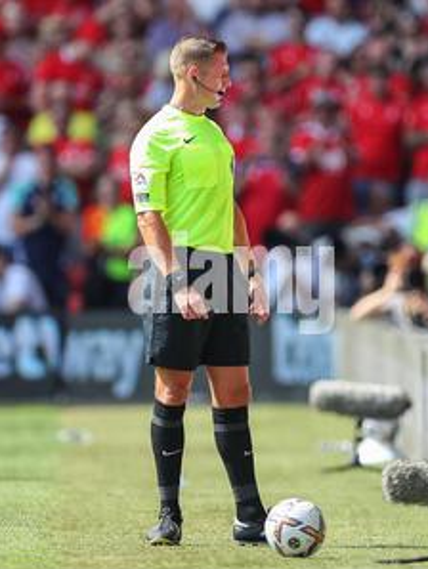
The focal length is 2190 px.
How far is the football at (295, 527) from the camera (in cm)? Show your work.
Opposite edges: (264, 527), (326, 527)
Actual size ≈ 29.6 cm
Apparent size = 326 − 264 = 62 px
Depth = focal length × actual size ÷ apparent size = 2190 × 29.6 ÷ 62 = 1045.5 cm
